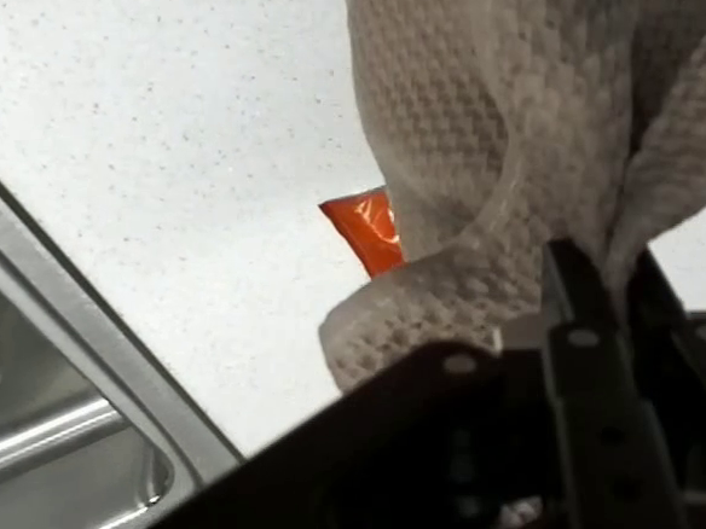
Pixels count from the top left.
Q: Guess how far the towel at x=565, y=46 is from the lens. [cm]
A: 13.7 cm.
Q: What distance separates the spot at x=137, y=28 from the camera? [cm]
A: 49.1 cm.
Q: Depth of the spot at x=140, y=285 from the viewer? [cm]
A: 60.3 cm.
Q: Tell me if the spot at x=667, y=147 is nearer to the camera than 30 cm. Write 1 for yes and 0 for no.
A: 1
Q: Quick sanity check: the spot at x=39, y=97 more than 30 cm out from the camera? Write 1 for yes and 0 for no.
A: 1
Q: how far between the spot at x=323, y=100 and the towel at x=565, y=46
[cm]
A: 40.4 cm.
